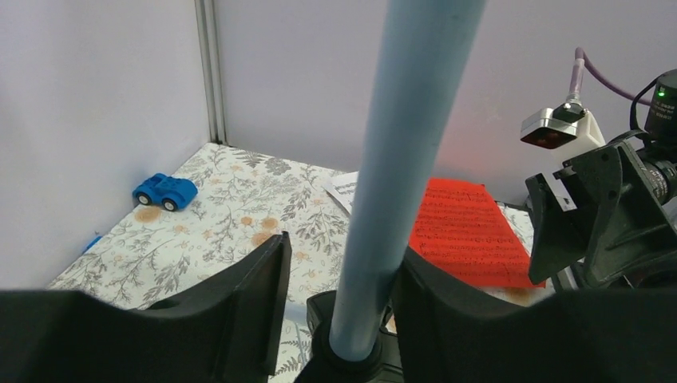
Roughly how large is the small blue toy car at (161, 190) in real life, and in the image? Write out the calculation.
Real size ~ 9.2 cm
Opposite edges: (139, 185), (193, 198)
Size in the image = sqrt((193 - 139)**2 + (198 - 185)**2) = 56 px
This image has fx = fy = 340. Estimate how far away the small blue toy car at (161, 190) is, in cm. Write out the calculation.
Distance = focal length * real size / size in the image = 340 * 9.2 / 56 = 55.9 cm
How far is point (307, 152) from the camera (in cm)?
81.5
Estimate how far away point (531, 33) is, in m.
0.597
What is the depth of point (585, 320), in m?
0.032
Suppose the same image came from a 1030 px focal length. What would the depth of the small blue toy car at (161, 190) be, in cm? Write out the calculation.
Distance = focal length * real size / size in the image = 1030 * 9.2 / 56 = 169.2 cm
